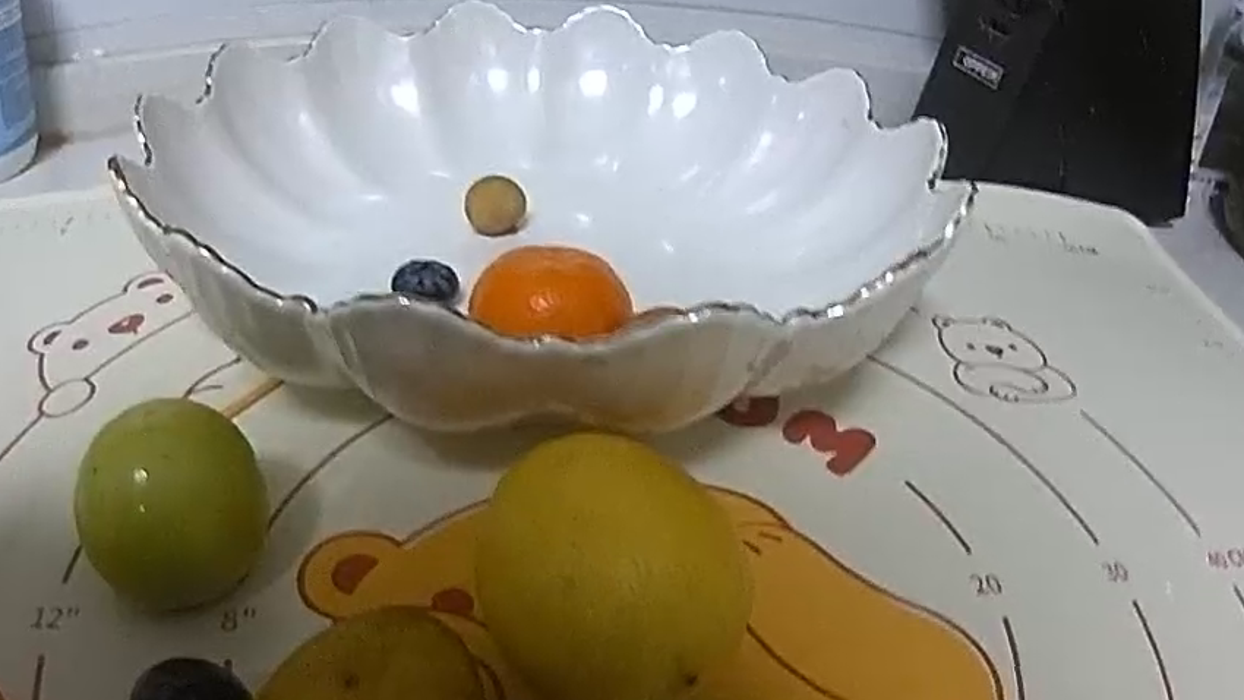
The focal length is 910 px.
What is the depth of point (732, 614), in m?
0.171
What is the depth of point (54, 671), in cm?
18.1
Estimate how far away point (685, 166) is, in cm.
37.1
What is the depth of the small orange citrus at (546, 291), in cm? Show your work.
Physical span ~ 4.4 cm
Edge pixels: (474, 288), (630, 295)
Apparent span = sqrt((630 - 474)**2 + (295 - 288)**2) = 156 px
Depth = focal length * physical span / apparent span = 910 * 4.4 / 156 = 25.7 cm
